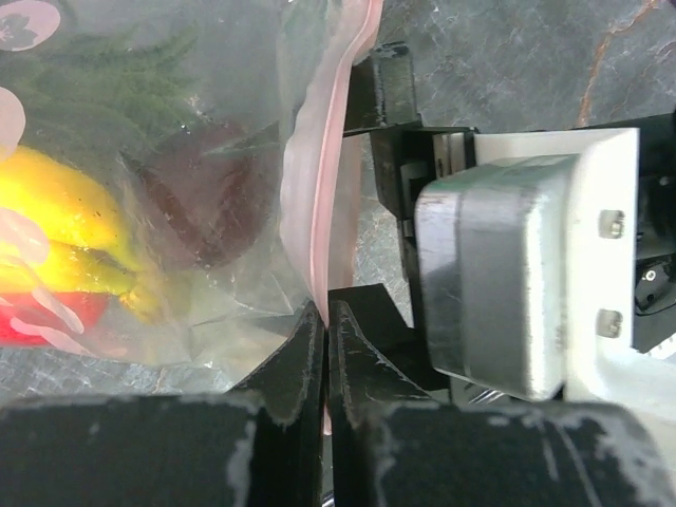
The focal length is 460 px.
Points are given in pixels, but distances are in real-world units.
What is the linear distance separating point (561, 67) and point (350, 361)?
0.315m

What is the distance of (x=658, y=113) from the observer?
0.338m

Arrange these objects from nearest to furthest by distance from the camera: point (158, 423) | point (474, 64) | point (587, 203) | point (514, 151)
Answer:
point (158, 423) → point (587, 203) → point (514, 151) → point (474, 64)

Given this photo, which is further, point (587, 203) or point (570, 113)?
point (570, 113)

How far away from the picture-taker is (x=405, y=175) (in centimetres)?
17.7

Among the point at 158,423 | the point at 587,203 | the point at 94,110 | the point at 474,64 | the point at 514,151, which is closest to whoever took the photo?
the point at 158,423

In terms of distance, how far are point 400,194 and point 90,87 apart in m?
0.218

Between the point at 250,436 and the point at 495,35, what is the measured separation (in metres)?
0.340

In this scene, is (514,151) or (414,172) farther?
(414,172)

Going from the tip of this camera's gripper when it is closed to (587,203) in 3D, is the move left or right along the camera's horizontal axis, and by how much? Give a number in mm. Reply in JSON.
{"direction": "right", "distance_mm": 56}

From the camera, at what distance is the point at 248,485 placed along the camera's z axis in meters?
0.033

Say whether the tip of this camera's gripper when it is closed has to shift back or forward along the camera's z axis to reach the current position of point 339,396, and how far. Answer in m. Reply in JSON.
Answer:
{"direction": "back", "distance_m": 0.071}

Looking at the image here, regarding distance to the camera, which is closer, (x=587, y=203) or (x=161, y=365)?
(x=587, y=203)

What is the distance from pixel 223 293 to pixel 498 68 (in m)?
0.240

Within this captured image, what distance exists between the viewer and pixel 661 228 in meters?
0.146

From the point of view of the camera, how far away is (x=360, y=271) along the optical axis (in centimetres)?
32.7

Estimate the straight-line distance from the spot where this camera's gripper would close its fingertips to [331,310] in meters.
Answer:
0.014

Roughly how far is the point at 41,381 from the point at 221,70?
0.796 feet

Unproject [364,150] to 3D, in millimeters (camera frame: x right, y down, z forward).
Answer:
(18, -69, 306)

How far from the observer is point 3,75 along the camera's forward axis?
266 millimetres

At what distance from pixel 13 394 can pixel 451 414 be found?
369 millimetres

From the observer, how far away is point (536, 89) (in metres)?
0.322

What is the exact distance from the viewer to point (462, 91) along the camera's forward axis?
31.4 centimetres

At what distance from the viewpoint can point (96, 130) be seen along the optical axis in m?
0.282

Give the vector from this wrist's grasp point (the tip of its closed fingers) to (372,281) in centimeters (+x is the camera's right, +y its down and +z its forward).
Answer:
(2.8, 0.1, 18.0)

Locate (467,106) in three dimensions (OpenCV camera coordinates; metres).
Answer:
(0.089, -0.102, 0.317)

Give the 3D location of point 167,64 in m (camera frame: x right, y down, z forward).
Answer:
(-0.106, -0.118, 0.282)
